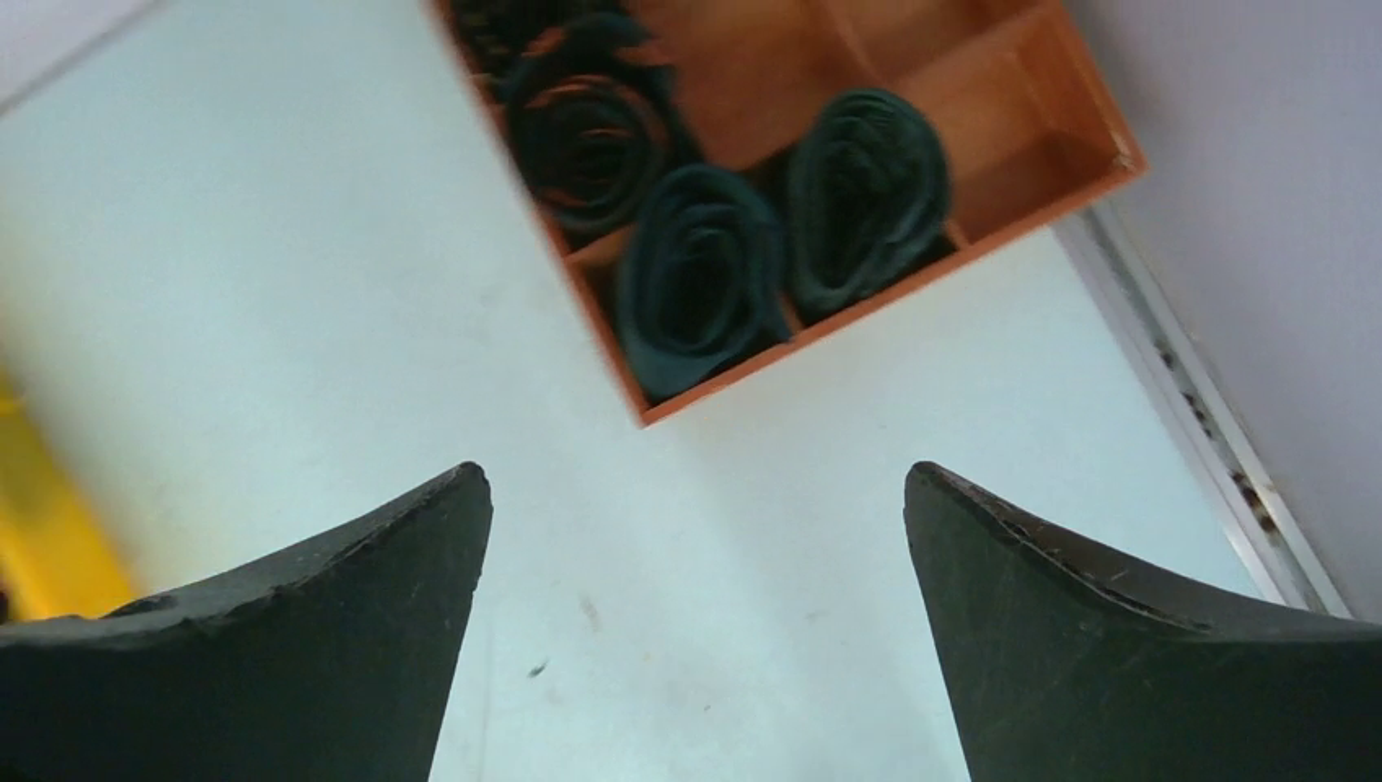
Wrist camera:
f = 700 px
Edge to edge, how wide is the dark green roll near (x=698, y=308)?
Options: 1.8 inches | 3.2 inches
3.2 inches
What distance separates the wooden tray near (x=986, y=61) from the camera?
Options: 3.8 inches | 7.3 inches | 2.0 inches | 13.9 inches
13.9 inches
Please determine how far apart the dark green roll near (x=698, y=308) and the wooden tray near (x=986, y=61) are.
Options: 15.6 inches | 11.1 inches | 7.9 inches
7.9 inches
